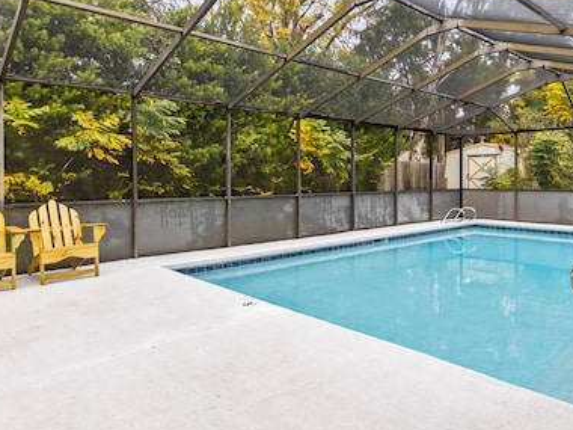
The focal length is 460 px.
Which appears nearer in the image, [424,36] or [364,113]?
[424,36]

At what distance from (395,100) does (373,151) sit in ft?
6.31

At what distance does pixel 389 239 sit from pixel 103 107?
5.75 meters

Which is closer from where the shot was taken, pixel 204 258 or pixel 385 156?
pixel 204 258

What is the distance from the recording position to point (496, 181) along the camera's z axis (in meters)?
11.9

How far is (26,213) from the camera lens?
602cm

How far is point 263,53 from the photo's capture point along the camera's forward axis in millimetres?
6102

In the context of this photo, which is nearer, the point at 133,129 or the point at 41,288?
the point at 41,288

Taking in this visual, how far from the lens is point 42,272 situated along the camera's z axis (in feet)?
17.3

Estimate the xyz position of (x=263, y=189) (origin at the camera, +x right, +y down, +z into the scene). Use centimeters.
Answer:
(-44, -52, 908)

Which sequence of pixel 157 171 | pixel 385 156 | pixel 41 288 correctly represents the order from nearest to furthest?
pixel 41 288
pixel 157 171
pixel 385 156

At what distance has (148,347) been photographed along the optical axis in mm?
3354

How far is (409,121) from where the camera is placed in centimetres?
999

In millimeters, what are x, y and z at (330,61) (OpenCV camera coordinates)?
(668, -2283, 6621)

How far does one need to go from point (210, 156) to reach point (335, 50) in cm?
326

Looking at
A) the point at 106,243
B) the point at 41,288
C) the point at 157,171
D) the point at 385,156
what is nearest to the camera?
the point at 41,288

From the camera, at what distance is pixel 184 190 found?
8429mm

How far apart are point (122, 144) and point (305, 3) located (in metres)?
4.06

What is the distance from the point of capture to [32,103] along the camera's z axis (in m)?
7.22

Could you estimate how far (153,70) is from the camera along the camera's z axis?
5.98 metres

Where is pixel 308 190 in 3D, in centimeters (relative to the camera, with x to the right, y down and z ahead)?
(46, -50, 929)

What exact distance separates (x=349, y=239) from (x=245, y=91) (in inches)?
134

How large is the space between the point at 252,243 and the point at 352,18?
4.23 m
